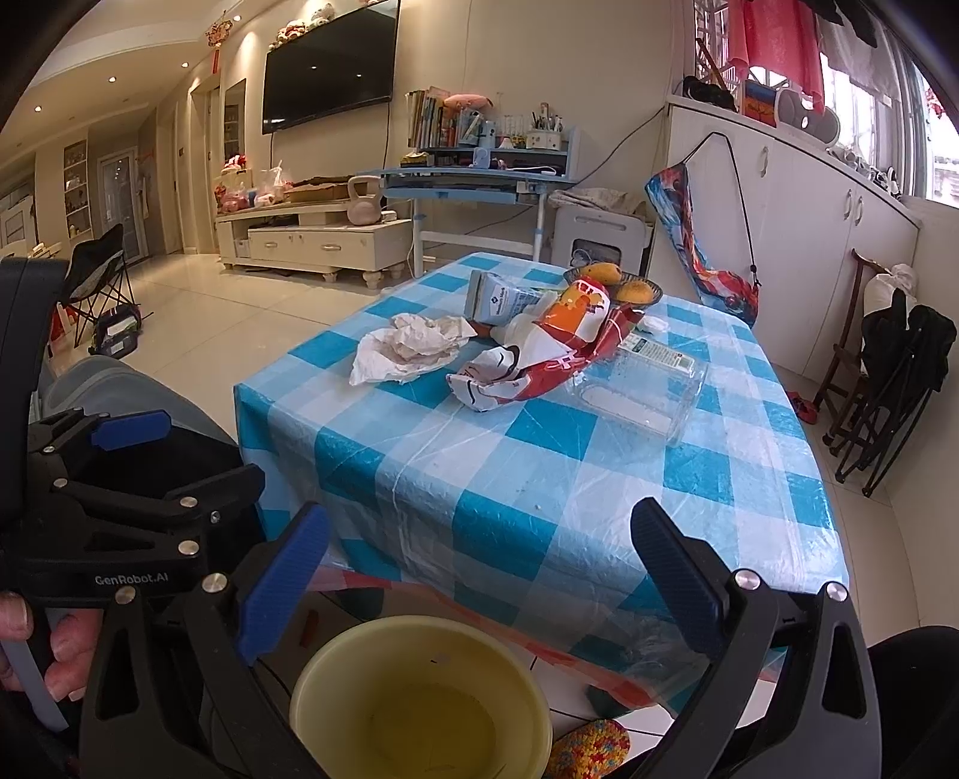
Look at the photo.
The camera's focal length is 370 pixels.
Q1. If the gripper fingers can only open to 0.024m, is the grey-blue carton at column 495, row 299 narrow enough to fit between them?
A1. Nope.

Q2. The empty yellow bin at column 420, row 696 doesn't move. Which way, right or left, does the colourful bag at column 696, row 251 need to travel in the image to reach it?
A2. Left.

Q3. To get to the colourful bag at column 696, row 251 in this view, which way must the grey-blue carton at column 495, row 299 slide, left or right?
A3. Right.

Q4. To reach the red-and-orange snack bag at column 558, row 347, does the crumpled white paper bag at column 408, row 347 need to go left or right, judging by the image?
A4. Right.

